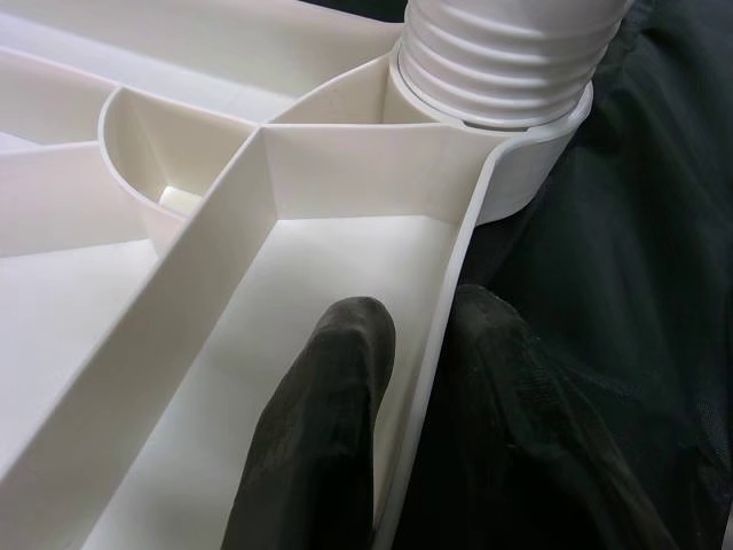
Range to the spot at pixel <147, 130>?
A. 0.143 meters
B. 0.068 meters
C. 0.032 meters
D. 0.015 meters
A. 0.143 meters

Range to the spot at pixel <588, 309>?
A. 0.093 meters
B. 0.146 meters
B. 0.146 meters

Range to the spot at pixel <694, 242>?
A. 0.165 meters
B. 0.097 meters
A. 0.165 meters

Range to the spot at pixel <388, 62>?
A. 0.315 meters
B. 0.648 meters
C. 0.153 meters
C. 0.153 meters

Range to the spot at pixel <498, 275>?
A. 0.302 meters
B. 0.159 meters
B. 0.159 meters

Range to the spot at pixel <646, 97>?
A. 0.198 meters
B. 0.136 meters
A. 0.198 meters

